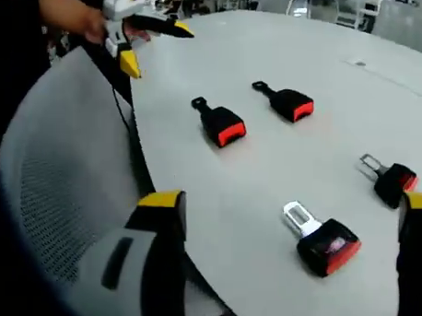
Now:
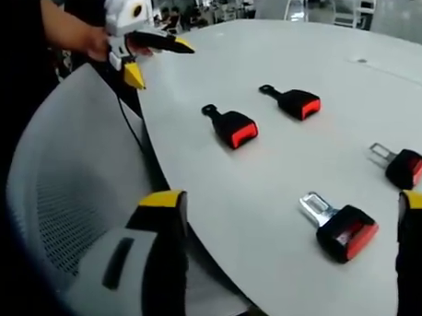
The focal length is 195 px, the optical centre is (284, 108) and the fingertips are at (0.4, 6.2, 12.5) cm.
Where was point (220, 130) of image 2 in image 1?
[208, 126]
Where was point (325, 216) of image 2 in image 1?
[308, 227]
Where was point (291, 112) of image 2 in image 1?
[283, 113]
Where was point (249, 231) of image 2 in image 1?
[230, 237]
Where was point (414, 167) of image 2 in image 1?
[405, 183]
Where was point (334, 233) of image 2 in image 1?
[315, 246]
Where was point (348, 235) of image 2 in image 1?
[330, 250]
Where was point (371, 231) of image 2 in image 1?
[353, 248]
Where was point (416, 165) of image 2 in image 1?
[407, 181]
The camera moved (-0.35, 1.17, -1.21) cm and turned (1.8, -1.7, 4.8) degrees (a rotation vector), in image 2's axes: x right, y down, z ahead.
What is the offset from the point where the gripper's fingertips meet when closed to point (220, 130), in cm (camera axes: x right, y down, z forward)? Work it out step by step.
Match in image 1: (208, 126)
Lens distortion: small
Without the rotation = (208, 126) rotated by (-1.8, 1.7, -4.8) degrees = (216, 138)
Parallax in y = 138 - 130 = 8 px, too small to triangulate
Depth ≈ 28.4 cm
Right of the camera ≈ -9.6 cm
Down from the camera ≈ 3.3 cm
From the fingertips = (right, down, depth) - fingertips = (-9.6, 3.3, 28.4) - (0.4, 6.2, 12.5) = (-10.0, -2.9, 15.9) cm
Between the fingers? no
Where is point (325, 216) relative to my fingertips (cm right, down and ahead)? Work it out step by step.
Match in image 1: (308, 227)
Lens distortion: too large to triangulate
Depth ≈ 18.4 cm
Right of the camera ≈ 4.5 cm
Down from the camera ≈ 11.6 cm
From the fingertips = (right, down, depth) - fingertips = (4.5, 11.6, 18.4) - (0.4, 6.2, 12.5) = (4.1, 5.4, 5.9) cm
Between the fingers? no
